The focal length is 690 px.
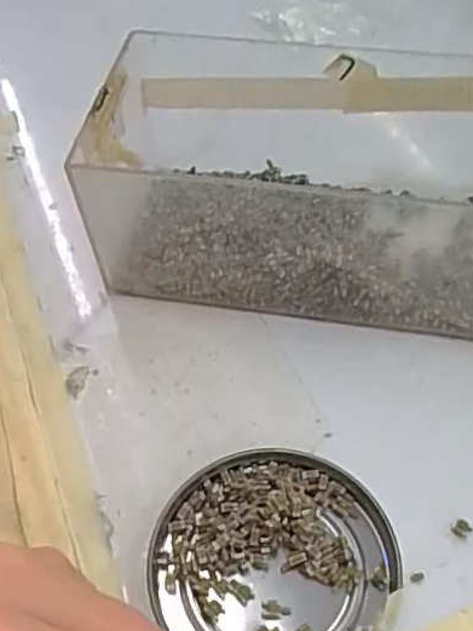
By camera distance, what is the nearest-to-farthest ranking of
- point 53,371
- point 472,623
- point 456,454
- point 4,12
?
point 472,623
point 456,454
point 53,371
point 4,12

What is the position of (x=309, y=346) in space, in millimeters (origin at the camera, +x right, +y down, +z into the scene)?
(30, 13, 284)

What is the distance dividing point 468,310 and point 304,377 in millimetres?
71

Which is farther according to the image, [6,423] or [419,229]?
[419,229]

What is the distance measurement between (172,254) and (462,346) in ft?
0.416

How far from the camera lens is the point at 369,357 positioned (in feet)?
0.913

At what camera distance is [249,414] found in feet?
0.870

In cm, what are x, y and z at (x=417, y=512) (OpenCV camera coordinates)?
(6.3, 6.9, 23.9)

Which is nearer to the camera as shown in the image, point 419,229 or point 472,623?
point 472,623

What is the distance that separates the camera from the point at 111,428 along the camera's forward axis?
264 mm

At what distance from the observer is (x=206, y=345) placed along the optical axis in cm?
28.7

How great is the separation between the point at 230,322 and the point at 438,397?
9.0cm

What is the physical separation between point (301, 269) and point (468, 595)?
0.129 metres

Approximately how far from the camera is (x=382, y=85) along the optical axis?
0.966ft

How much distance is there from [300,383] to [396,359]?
40 millimetres

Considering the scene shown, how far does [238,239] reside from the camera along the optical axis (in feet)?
0.966

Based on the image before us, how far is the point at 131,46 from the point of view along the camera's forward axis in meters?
0.301

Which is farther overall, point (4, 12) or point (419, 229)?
point (4, 12)

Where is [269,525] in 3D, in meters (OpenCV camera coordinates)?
(0.011, 0.070, 0.230)

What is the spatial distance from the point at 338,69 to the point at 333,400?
0.447 feet

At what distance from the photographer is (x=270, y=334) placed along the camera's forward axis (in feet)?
0.950

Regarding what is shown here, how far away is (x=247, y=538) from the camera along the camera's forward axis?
0.229m

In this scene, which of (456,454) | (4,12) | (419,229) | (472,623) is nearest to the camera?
(472,623)
